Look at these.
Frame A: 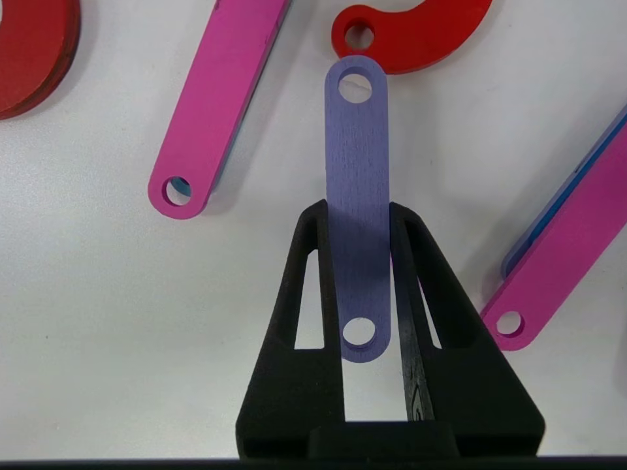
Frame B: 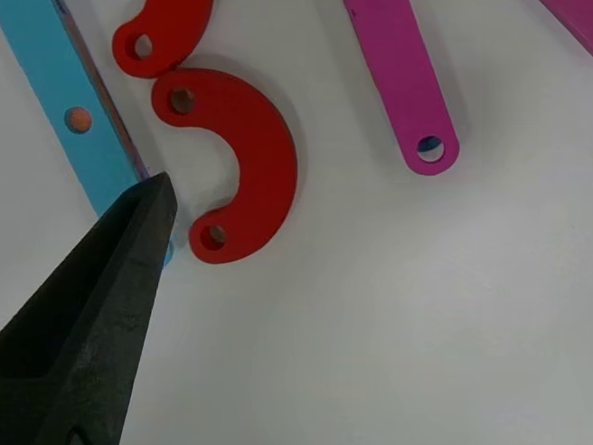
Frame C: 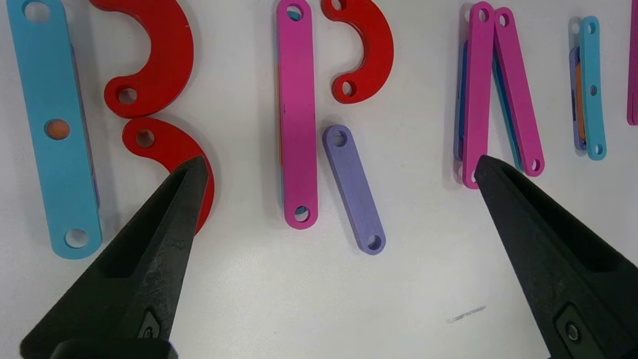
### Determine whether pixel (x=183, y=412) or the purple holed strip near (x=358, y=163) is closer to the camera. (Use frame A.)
The purple holed strip near (x=358, y=163)

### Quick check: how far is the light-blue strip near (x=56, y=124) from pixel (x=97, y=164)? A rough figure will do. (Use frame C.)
Approx. 24 millimetres

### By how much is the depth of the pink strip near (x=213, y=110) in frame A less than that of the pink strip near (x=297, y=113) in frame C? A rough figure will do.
61 millimetres

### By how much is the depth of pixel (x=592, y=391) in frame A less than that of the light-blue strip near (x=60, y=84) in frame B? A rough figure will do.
49 millimetres

